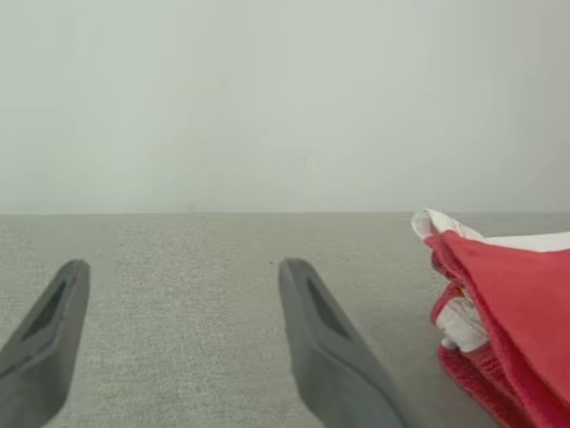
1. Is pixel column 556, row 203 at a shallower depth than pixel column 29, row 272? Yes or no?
no
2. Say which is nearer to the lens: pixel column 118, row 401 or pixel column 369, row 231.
pixel column 118, row 401
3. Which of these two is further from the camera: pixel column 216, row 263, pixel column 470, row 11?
pixel column 470, row 11
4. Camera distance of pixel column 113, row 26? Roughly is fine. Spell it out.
seventeen inches
